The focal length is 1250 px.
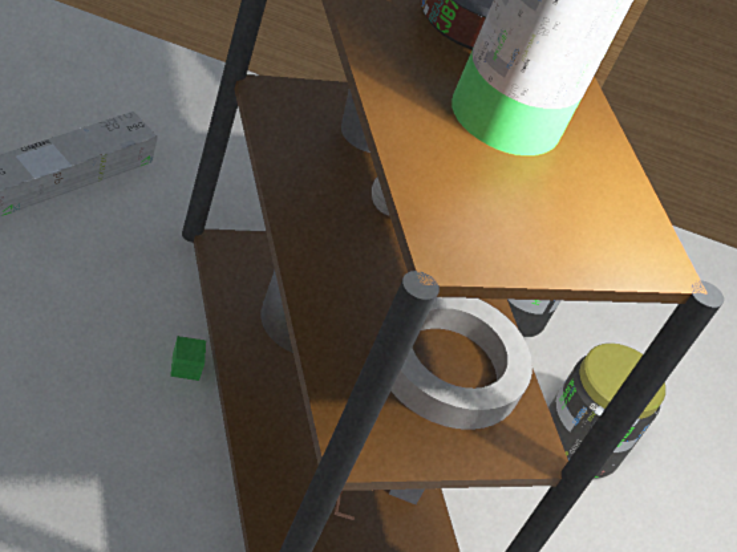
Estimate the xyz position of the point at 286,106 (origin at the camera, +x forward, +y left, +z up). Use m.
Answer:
(1.104, 0.073, 0.151)

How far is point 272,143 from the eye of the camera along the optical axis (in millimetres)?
1065

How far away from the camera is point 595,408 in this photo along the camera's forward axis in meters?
1.13

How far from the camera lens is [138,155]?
129.3 cm

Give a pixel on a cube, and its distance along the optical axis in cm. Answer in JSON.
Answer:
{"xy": [187, 358], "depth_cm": 111.8}

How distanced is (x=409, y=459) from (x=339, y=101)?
388 mm

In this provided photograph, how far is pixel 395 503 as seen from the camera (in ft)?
3.60

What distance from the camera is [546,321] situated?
128.8cm

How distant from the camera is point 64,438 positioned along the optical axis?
105.5cm

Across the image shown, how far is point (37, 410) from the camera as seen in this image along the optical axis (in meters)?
1.07

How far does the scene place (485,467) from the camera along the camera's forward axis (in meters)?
0.89

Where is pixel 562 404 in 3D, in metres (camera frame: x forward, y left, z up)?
(1.166, -0.178, -0.118)

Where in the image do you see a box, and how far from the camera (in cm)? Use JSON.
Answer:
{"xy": [63, 163], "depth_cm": 122.4}

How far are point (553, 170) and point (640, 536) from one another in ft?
1.60

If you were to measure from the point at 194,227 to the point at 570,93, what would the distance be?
551 mm
